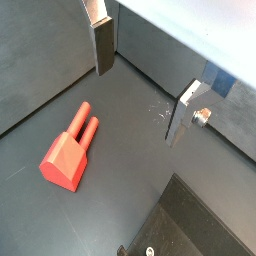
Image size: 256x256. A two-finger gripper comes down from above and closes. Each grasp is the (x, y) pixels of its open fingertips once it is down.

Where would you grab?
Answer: [[47, 145], [88, 172]]

